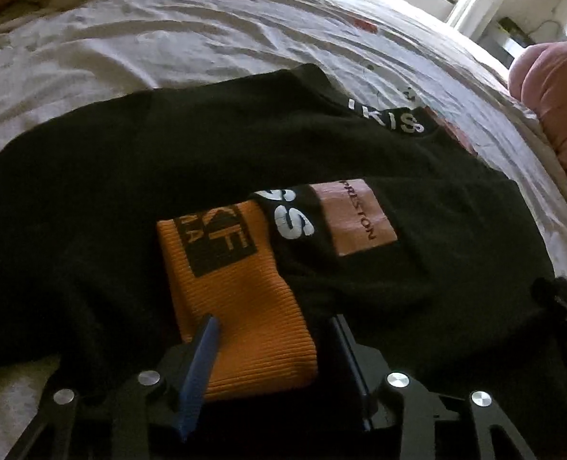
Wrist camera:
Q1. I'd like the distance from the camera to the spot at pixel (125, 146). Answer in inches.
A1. 5.5

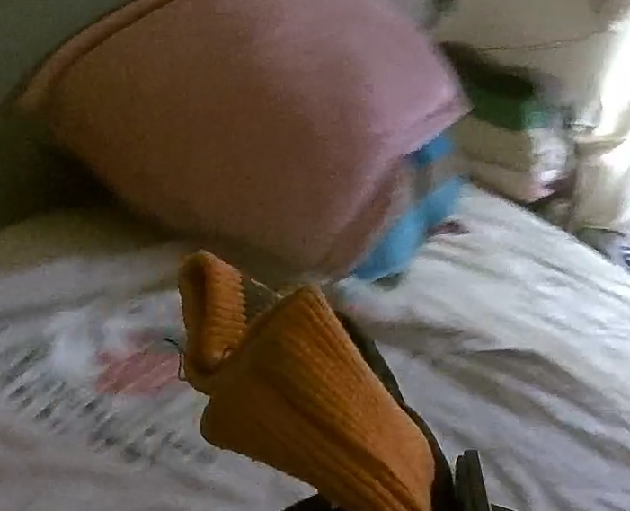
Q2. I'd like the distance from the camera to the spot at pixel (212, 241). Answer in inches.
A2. 25.3

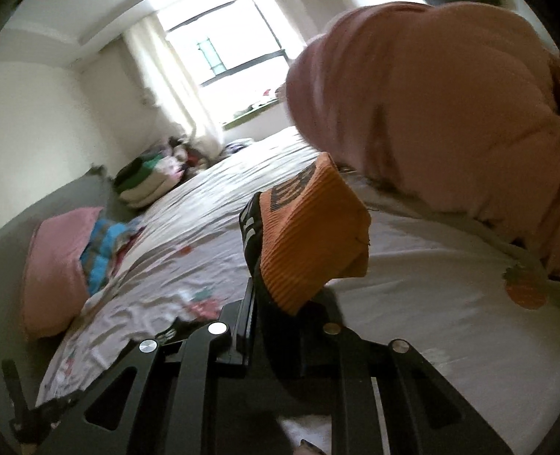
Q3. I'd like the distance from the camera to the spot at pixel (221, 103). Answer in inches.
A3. 111.7

